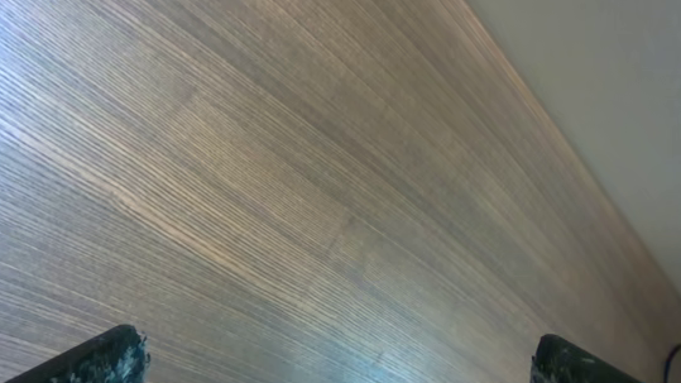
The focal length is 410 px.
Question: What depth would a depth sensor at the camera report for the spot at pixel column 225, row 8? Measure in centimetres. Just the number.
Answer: 31.6

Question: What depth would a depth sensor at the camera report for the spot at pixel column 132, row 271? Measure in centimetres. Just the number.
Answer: 27.4

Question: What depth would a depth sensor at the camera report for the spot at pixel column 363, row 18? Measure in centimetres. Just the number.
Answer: 38.5

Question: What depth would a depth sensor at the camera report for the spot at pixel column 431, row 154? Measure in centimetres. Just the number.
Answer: 42.6

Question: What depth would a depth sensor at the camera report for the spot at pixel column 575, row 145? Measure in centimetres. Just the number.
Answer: 57.2

